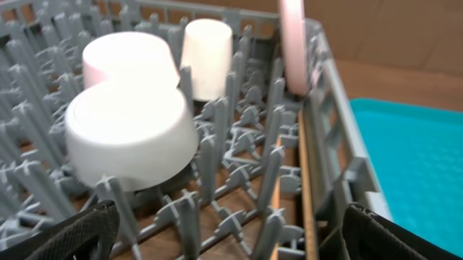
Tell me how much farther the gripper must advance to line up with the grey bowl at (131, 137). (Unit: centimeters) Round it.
8 cm
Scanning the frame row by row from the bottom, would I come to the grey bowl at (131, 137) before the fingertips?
No
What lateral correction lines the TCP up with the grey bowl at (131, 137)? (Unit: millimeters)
Left 72 mm
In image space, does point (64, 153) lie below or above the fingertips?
Above
